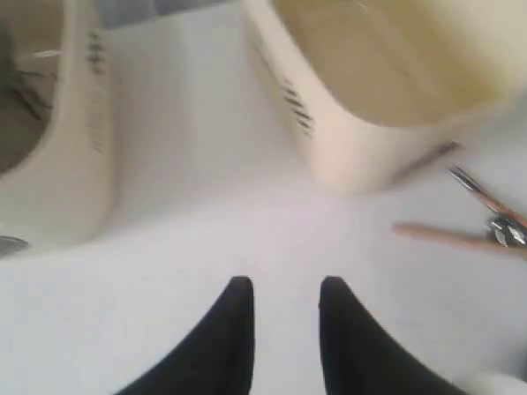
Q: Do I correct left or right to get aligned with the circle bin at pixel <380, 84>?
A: right
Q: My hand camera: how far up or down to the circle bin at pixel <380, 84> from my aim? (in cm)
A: 1.9 cm up
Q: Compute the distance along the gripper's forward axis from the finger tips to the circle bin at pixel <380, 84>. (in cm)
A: approximately 35.6 cm
